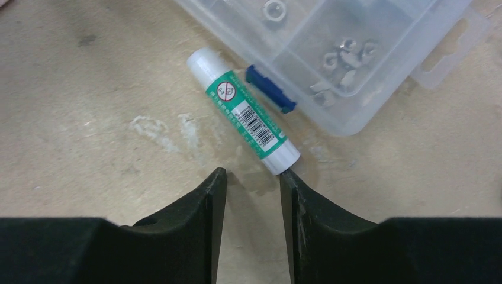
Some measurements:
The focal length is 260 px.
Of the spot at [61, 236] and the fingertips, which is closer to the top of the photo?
The fingertips are nearer the top of the photo than the spot at [61, 236].
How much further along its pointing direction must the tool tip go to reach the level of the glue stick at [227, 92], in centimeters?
2.7 cm ahead.
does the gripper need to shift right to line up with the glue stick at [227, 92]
No.
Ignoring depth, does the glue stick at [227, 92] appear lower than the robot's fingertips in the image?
No.
